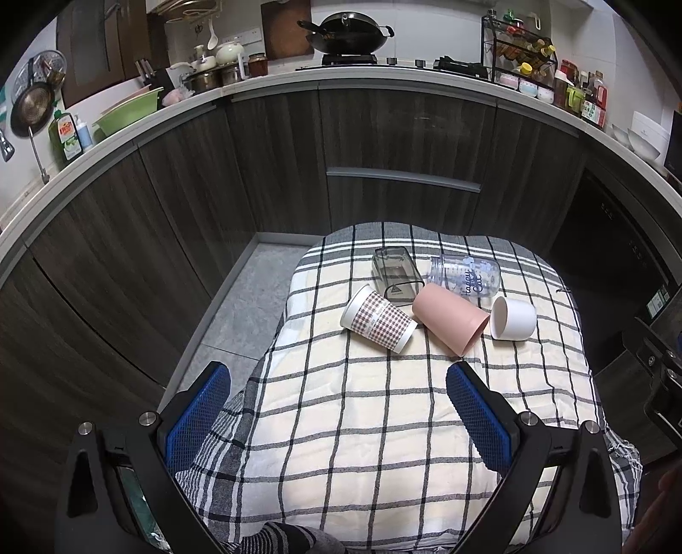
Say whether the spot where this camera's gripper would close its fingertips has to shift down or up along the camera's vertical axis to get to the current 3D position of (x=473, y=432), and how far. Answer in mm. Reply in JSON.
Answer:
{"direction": "down", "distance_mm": 19}

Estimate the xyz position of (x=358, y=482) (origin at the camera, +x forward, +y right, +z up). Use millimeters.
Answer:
(248, 24, -229)

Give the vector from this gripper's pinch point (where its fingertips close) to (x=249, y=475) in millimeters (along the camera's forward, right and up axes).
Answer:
(99, -100, -177)

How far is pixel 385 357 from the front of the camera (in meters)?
0.362

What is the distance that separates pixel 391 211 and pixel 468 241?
0.522 m

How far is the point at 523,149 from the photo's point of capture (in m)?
0.638

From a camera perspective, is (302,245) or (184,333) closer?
(184,333)

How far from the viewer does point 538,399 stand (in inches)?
11.16

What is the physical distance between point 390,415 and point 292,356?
163 millimetres

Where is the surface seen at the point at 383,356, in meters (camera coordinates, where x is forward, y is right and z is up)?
(0.363, 0.066, -0.096)

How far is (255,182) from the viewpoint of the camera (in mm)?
1021

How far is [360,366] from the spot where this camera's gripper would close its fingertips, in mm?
238

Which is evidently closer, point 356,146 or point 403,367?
point 403,367

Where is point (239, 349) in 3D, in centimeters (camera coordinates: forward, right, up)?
(92.3, -37.0, -22.6)

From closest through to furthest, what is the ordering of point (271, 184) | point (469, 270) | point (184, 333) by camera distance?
1. point (469, 270)
2. point (184, 333)
3. point (271, 184)

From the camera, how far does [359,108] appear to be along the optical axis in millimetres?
711

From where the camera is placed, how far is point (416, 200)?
92.9 centimetres

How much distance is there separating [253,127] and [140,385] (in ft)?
3.224

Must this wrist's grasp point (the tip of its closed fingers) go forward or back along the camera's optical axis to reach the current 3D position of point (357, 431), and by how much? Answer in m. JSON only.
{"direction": "forward", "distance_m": 0.164}

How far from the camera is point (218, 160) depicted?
83.4cm

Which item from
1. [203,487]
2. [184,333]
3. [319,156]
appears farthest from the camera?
[319,156]

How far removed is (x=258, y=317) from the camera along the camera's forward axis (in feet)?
3.342

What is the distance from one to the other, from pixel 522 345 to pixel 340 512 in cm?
36.9

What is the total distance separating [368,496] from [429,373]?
0.188 meters

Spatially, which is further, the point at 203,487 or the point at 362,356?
the point at 362,356

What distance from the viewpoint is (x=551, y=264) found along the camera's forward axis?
842 millimetres

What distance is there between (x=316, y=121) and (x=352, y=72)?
22.8 cm
